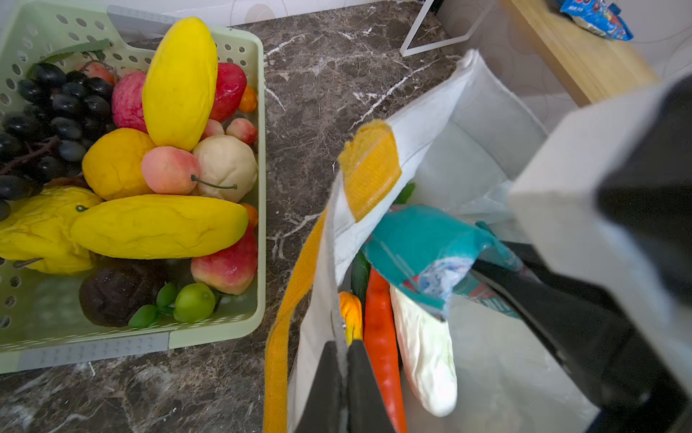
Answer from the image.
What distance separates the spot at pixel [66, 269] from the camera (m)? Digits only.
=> 0.203
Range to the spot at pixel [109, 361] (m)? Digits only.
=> 0.221
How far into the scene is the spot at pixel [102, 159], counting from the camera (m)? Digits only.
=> 0.203
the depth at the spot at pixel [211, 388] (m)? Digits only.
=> 0.235
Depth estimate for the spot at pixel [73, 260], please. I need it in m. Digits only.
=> 0.196
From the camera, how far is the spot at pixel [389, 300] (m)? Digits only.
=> 0.240
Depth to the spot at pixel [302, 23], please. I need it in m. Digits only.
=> 0.417
